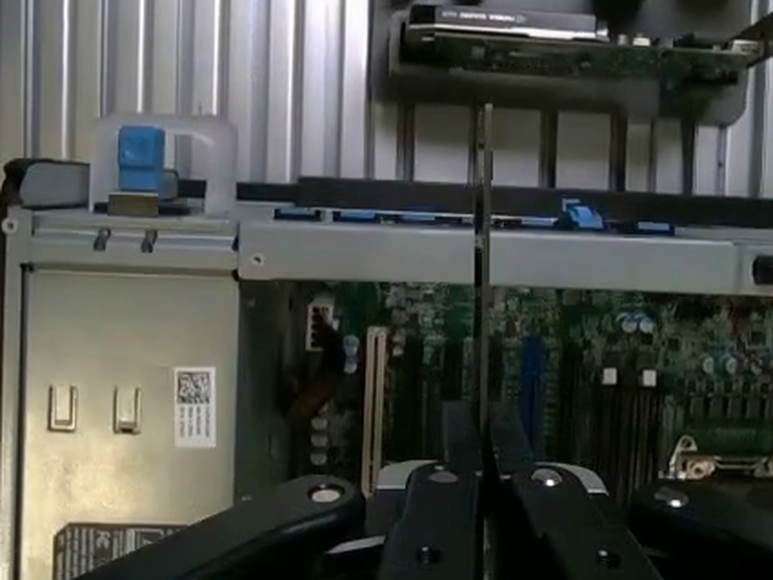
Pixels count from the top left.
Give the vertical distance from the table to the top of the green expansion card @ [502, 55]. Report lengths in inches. 3.2
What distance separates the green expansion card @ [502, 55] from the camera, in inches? 13.3
